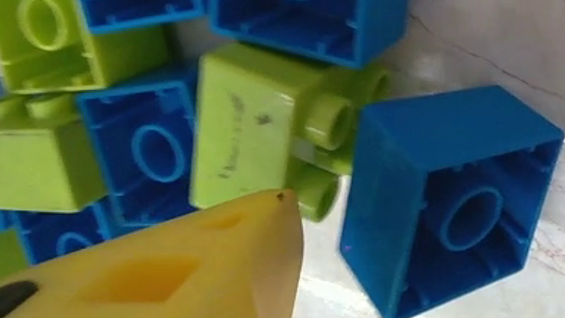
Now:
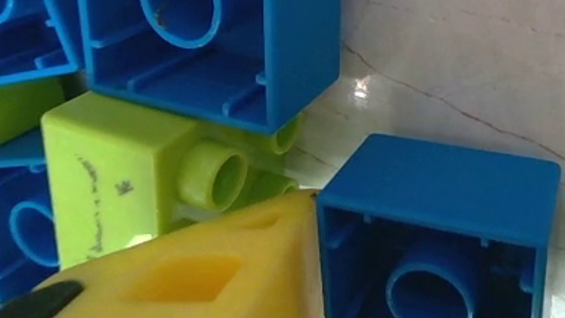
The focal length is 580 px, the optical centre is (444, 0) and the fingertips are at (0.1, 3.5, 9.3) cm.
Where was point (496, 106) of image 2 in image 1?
[531, 66]
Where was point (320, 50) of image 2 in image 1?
[394, 9]
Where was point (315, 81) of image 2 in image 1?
[389, 34]
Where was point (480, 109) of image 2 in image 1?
[517, 68]
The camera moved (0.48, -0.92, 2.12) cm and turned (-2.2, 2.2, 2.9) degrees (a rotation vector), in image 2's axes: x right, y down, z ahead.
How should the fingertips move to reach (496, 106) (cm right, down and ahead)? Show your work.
Match in image 1: (531, 66)
Lens distortion: small
With the camera's turn undone = (531, 66) rotated by (2.2, -2.2, -2.9) degrees = (511, 39)
Parallax in y = 39 - 106 = -67 px
Pixels from centre = 39 - 0 = 39 px
Depth = (focal length * move down - pixels from centre * move ahead) / parallax = (580 * (-0.92) - 39 * 2.12) / (-67) = (-533.6 - 82.68) / (-67) = -616.28 / (-67) = 9.2 cm
Right of the camera = (x - centre x) * depth / focal length = (496 - 444) * 9.2 / 580 = 0.8 cm
Down from the camera = (y - centre y) * depth / focal length = (106 - 0) * 9.2 / 580 = 1.7 cm
Offset = (right, down, depth) - fingertips = (0.8, 1.7, 9.2) - (0.1, 3.5, 9.3) = (0.7, -1.8, -0.1) cm
Between the fingers? maybe
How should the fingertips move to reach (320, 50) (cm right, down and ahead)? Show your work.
Match in image 1: (394, 9)
Lens distortion: small
With the camera's turn undone = (394, 9) rotated by (2.2, -2.2, -2.9) degrees = (371, -10)
Parallax in y = -10 - 50 = -60 px
Pixels from centre = -10 - 0 = -10 px
Depth = (focal length * move down - pixels from centre * move ahead) / parallax = (580 * (-0.92) - (-10) * 2.12) / (-60) = (-533.6 - (-21.2)) / (-60) = -512.4 / (-60) = 8.5 cm
Right of the camera = (x - centre x) * depth / focal length = (320 - 444) * 8.5 / 580 = -1.8 cm
Down from the camera = (y - centre y) * depth / focal length = (50 - 0) * 8.5 / 580 = 0.7 cm
Offset = (right, down, depth) - fingertips = (-1.8, 0.7, 8.5) - (0.1, 3.5, 9.3) = (-1.9, -2.8, -0.8) cm
Between the fingers? no
